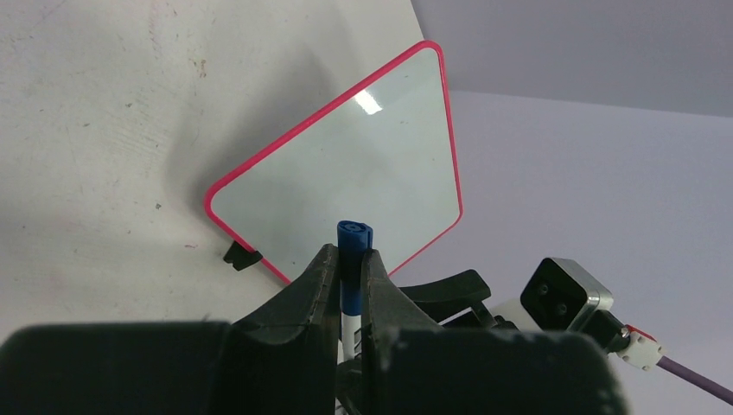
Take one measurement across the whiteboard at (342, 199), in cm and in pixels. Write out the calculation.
Actual size ≈ 27.1 cm
Opposite edges: (263, 255), (451, 125)
Size in the image = √((451 − 263)² + (255 − 125)²) = 229 px
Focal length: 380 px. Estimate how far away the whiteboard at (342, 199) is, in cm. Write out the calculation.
Depth = focal length × actual size / size in the image = 380 × 27.1 / 229 = 45.0 cm
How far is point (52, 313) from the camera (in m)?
0.27
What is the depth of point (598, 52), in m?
0.64
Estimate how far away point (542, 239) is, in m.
0.78
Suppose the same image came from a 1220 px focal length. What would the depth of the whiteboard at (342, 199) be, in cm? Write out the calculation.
Depth = focal length × actual size / size in the image = 1220 × 27.1 / 229 = 144.4 cm
